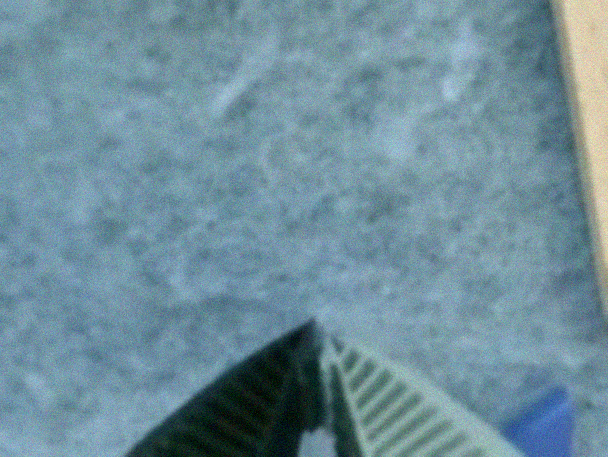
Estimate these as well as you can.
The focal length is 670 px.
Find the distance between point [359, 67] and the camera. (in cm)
13.3 cm

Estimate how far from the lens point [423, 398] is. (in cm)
10.1 cm

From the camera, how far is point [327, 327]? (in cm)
14.4 cm

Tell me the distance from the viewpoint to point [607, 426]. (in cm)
13.8 cm

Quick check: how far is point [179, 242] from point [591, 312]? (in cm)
8.8 cm

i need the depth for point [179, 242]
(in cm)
14.6 cm

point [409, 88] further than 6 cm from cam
yes

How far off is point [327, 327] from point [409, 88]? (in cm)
5.3 cm

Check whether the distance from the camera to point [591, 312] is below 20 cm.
yes

